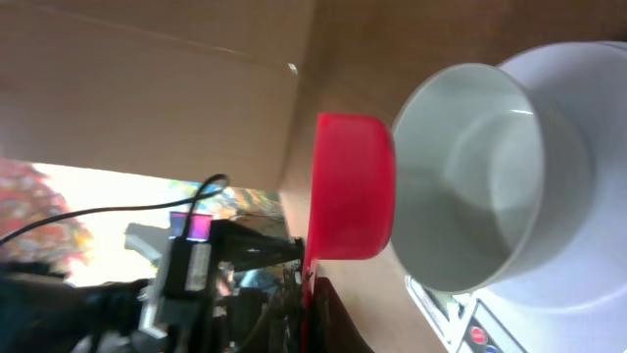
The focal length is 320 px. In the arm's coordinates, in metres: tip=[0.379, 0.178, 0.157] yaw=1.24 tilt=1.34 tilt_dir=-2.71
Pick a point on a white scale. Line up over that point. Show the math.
White scale: pixel (558, 307)
Going straight down, the gripper lands at: (604, 294)
Error right in the picture ≈ -0.022 m
Error up in the picture ≈ -0.007 m
Picture right, in the arm's axes = (cos(yaw), sin(yaw)) = (cos(1.24), sin(1.24)) = (0.325, 0.946)
Picture up, in the arm's axes = (-sin(yaw), cos(yaw)) = (-0.946, 0.325)
Move = error right · picture right + error up · picture up = -0.022 · (0.325, 0.946) + (-0.007) · (-0.946, 0.325) = (-0.001, -0.023) m
Goal = tip + move = (0.379, 0.178) + (-0.001, -0.023) = (0.378, 0.155) m
Distance to move = √((-0.001)² + (-0.023)²) = 0.023 m
Lined up already (within 0.02 m)? 0.023 ≥ 0.02, so no
